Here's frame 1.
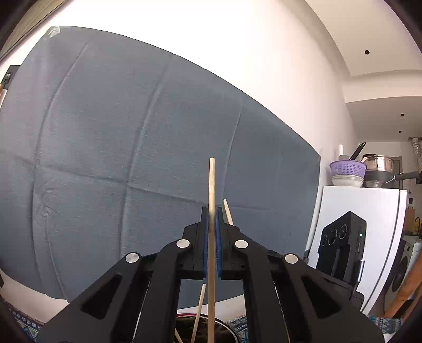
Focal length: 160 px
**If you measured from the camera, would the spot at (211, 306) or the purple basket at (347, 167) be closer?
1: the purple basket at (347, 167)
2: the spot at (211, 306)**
2

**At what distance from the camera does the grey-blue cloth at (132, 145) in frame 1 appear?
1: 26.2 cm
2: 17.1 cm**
1

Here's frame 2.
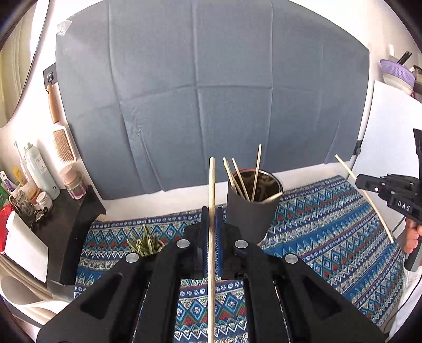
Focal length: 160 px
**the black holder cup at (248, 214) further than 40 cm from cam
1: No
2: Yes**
1

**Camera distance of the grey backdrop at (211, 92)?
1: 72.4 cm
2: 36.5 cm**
2

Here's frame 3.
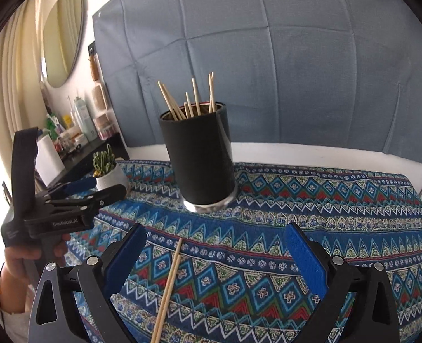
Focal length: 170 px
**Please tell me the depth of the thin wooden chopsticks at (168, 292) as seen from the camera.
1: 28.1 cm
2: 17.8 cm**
2

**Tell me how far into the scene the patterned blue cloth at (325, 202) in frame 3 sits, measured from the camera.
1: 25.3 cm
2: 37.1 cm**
1

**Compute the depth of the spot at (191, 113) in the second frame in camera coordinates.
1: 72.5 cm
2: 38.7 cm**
2

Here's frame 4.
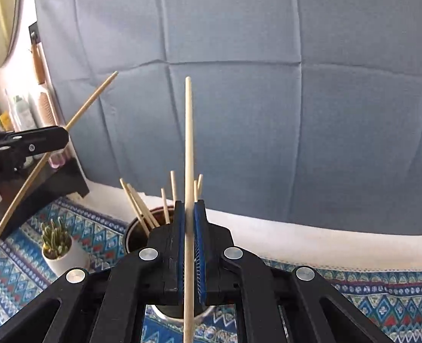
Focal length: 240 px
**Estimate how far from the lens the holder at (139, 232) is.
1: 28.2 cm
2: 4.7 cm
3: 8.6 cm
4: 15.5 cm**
1

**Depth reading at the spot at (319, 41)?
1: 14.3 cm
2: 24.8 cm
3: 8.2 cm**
2

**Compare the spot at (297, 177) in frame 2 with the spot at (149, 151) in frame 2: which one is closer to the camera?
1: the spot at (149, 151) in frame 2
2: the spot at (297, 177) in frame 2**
1

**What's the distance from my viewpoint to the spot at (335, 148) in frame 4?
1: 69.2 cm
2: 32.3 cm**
2

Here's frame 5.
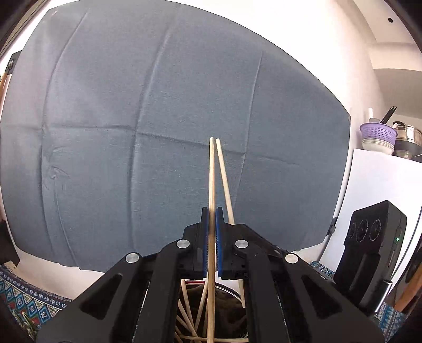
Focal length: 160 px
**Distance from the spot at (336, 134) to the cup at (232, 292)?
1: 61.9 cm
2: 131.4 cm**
1

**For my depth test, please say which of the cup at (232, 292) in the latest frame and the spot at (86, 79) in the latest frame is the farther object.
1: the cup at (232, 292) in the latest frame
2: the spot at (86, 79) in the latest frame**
2

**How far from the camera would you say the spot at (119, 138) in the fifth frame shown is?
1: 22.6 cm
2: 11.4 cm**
1

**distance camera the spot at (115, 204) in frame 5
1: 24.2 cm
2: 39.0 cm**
1

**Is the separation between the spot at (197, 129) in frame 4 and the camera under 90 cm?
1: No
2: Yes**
2

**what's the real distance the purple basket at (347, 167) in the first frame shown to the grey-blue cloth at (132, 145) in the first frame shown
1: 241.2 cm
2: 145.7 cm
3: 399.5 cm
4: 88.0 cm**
4

